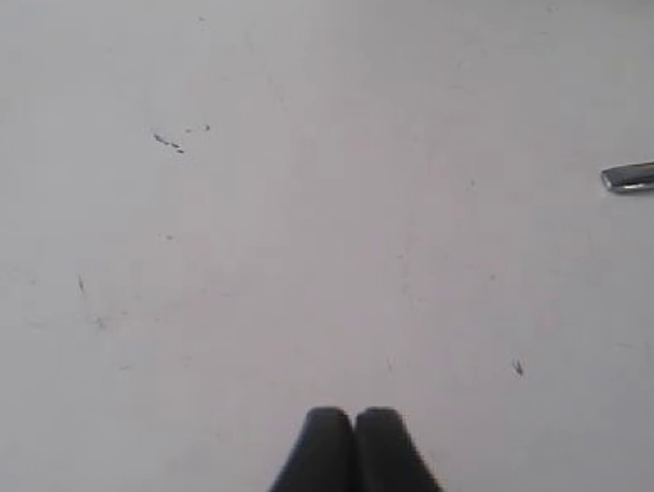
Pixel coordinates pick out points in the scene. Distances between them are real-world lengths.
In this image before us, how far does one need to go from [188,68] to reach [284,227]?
9.6 centimetres

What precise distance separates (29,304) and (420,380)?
0.120 m

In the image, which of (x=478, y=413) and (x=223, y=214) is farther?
(x=223, y=214)

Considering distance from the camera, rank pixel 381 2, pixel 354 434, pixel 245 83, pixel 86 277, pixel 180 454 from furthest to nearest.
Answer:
pixel 381 2, pixel 245 83, pixel 86 277, pixel 180 454, pixel 354 434

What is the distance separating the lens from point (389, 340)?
255 mm

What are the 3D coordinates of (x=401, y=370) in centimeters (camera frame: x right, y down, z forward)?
(2.2, 3.7, 24.8)

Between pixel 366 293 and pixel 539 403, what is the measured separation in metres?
0.063

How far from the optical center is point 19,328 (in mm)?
246

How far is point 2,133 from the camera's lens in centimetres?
30.2

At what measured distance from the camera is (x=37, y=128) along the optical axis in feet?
1.002

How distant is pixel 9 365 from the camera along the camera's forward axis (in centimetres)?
23.7

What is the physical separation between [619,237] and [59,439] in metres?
0.198

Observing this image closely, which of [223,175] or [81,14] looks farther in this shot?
[81,14]

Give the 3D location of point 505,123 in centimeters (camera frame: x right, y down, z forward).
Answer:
(7.2, -4.9, 33.3)

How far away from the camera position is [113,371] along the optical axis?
0.239 meters

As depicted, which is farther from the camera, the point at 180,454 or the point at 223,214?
the point at 223,214

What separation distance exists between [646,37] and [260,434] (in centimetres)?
27.2

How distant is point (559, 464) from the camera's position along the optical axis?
232 mm

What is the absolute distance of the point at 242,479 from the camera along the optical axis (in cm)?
22.0

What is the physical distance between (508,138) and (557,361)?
106 millimetres

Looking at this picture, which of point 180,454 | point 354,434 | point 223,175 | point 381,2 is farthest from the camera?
point 381,2

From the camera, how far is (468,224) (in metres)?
0.292

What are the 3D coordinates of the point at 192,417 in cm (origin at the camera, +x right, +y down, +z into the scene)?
(-3.8, 4.8, 23.1)
